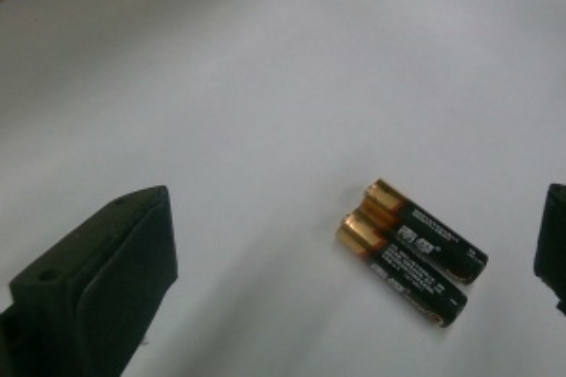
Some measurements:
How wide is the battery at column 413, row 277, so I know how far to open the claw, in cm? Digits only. 1.3
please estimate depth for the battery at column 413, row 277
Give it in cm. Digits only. 14.3
